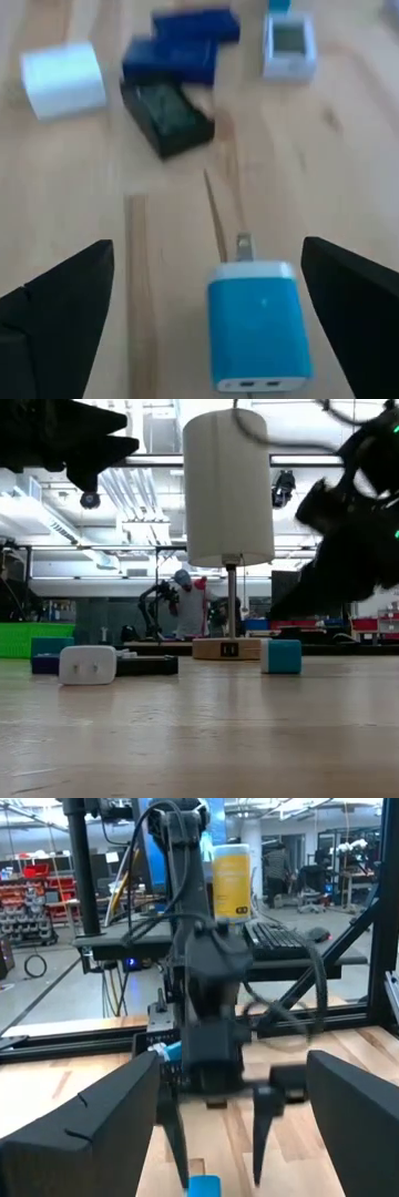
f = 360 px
* **axial distance tip to the white rounded block at <61, 78> (centimeters):** 13
* **the white rounded block at <61, 78> L-R distance from jaws (centimeters; count right as positive):** -8
* **the white rounded block at <61, 78> height off gripper centerline, wrist view (centimeters; positive means up):** 5
